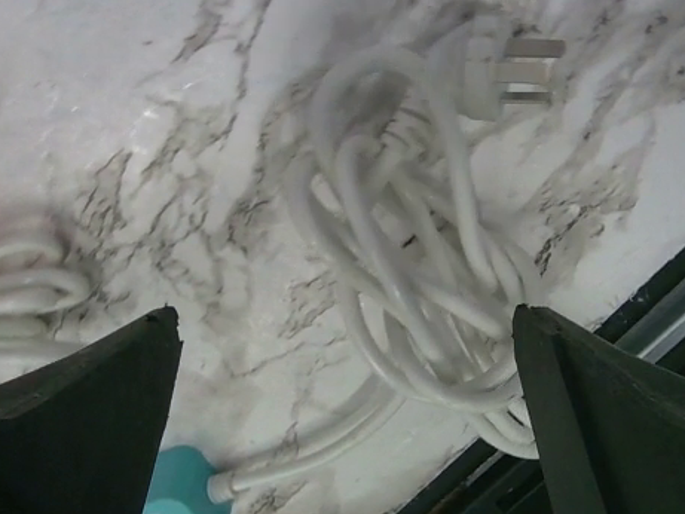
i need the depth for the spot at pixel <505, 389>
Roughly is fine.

About 205 millimeters

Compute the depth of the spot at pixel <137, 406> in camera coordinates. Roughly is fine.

About 124 millimeters

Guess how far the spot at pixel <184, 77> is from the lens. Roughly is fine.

About 206 millimeters

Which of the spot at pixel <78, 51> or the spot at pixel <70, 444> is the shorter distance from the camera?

The spot at pixel <70, 444>

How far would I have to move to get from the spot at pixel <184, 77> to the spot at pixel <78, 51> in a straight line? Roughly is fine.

About 36 millimeters

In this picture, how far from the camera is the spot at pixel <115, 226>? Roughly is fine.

About 234 millimeters

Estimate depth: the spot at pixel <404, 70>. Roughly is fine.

About 195 millimeters

